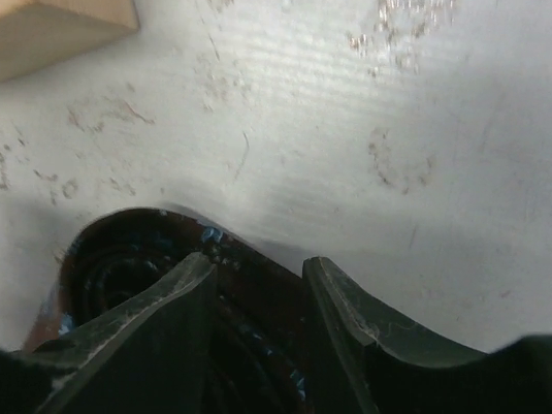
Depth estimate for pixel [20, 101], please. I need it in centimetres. Roughly 19.5 centimetres from the viewpoint.
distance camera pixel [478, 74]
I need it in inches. That's 5.6 inches.
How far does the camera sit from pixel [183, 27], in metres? 0.167 metres or so.
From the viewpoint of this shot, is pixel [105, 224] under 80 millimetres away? No
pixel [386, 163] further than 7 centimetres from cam Yes
